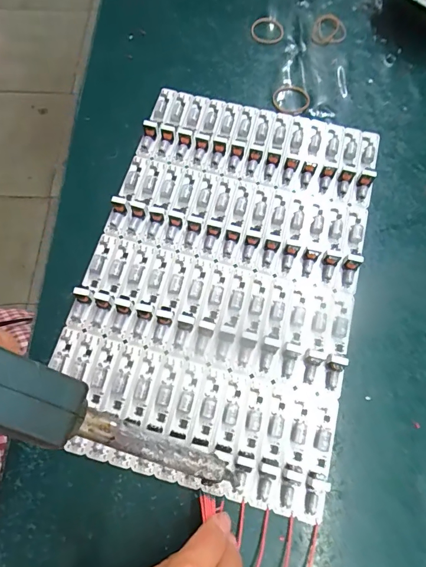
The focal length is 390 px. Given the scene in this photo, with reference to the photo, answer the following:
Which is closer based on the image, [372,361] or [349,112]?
[372,361]

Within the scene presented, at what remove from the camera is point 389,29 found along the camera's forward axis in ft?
1.211

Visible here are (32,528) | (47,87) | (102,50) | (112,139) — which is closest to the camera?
(32,528)

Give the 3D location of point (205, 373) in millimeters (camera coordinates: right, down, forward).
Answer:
(-5, 61, 260)

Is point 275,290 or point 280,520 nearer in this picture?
point 280,520

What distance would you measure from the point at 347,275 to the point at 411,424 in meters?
0.106

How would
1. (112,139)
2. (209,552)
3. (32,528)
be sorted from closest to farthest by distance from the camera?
1. (209,552)
2. (32,528)
3. (112,139)

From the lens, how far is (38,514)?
0.762 ft

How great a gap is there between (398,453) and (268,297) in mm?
129

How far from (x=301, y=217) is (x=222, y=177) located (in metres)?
0.072

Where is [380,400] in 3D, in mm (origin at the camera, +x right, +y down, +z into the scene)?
(111, 77, 255)

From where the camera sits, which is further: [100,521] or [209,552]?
[100,521]

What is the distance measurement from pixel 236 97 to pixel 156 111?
0.232 feet

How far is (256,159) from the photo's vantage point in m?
0.314

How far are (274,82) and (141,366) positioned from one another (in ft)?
0.890

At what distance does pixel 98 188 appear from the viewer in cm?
30.8

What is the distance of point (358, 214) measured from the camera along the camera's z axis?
0.986ft

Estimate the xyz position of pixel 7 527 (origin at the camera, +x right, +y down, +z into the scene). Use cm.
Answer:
(-12.2, 14.5, 23.0)

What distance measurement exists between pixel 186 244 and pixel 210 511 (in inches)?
6.90

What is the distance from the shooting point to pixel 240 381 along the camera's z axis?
0.849 ft

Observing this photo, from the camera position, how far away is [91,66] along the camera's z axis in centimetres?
35.0

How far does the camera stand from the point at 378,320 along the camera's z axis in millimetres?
275

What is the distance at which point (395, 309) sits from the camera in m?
0.277
